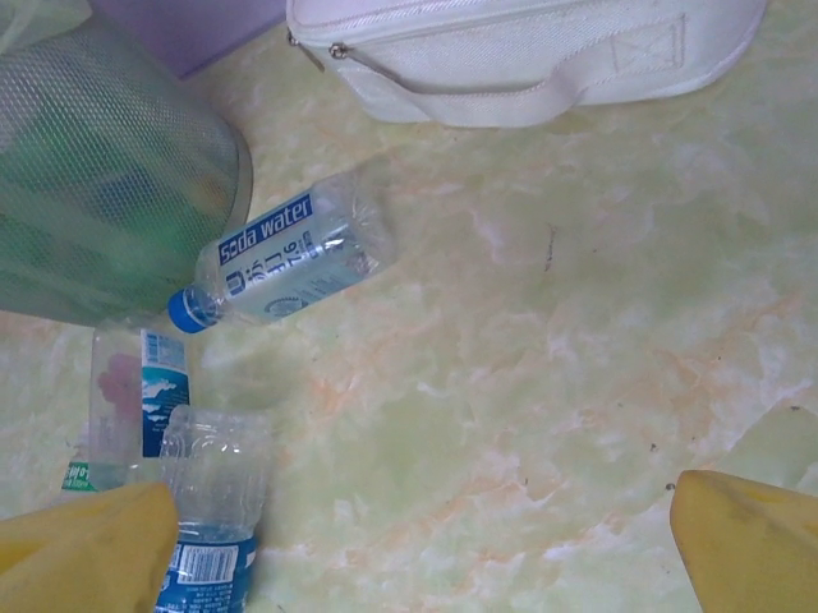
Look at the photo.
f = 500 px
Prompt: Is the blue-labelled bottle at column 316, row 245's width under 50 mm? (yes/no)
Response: No.

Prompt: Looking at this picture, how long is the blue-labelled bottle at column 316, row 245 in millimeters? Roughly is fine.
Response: 164

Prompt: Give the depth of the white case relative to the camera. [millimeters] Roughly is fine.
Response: 271

